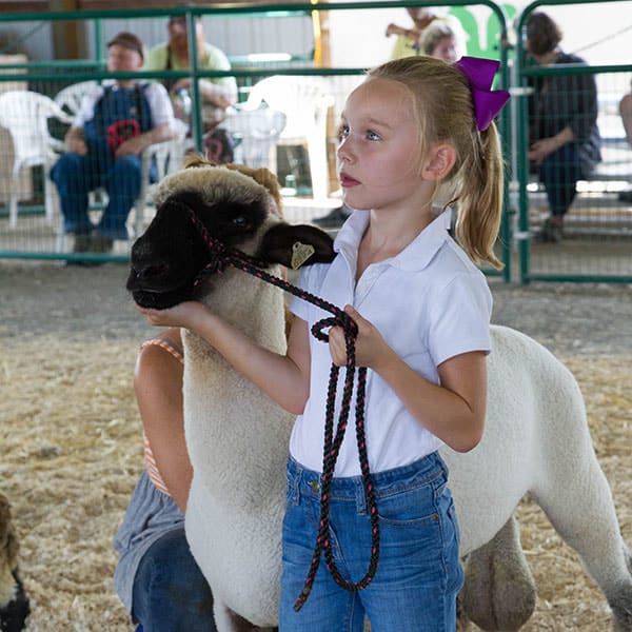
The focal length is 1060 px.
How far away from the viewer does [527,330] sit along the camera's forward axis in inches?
233

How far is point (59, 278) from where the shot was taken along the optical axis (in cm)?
805

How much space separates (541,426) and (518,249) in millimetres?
5258

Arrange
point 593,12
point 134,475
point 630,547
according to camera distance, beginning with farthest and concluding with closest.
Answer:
point 593,12 > point 134,475 > point 630,547

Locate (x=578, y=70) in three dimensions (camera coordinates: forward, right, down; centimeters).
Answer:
(661, 164, -153)

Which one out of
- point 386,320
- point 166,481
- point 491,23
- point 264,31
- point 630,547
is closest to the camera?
point 386,320

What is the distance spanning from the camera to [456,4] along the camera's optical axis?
6543 millimetres

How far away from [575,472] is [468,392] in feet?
2.75

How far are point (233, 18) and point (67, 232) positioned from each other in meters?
6.07

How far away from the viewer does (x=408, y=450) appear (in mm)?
1642

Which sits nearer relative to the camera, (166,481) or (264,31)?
(166,481)

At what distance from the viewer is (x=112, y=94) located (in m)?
8.20

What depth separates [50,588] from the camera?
10.1ft

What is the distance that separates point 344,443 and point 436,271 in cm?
30

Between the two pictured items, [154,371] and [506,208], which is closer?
[154,371]

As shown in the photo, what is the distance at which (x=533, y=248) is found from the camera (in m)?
7.91

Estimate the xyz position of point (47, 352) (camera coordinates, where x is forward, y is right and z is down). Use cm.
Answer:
(588, -149, 20)

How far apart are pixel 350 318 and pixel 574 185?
20.2ft

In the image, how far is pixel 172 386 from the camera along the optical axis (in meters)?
2.22

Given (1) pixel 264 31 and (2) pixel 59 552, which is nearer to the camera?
(2) pixel 59 552

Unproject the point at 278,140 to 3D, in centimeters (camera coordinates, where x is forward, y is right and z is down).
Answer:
(753, -27, -125)

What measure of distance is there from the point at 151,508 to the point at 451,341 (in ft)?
3.85

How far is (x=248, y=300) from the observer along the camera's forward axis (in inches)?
74.3
